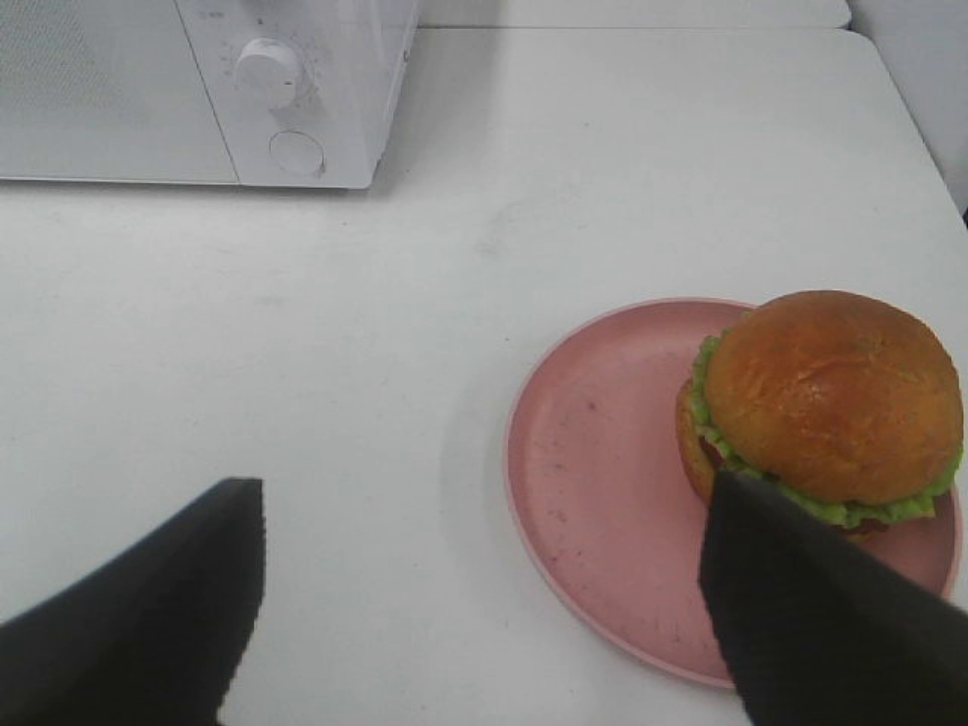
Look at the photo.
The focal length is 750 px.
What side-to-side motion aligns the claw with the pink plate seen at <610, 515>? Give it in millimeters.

right 67 millimeters

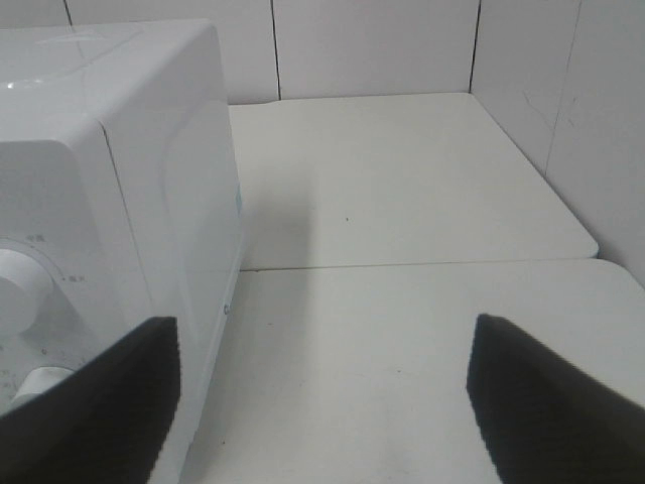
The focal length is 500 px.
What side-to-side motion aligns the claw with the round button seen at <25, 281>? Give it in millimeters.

left 128 millimeters

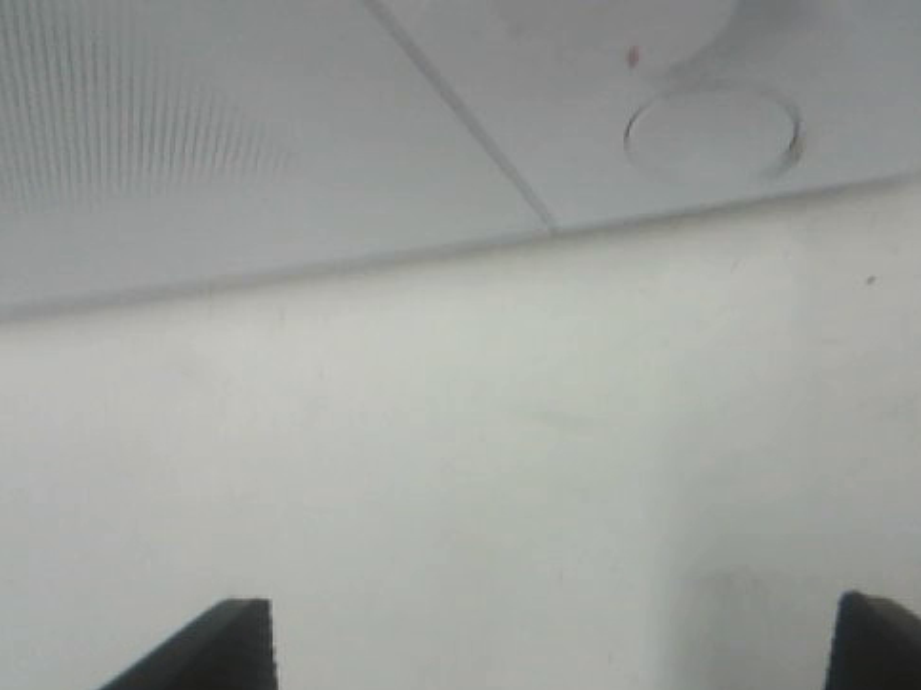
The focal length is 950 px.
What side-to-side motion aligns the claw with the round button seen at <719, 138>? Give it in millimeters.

right 39 millimeters

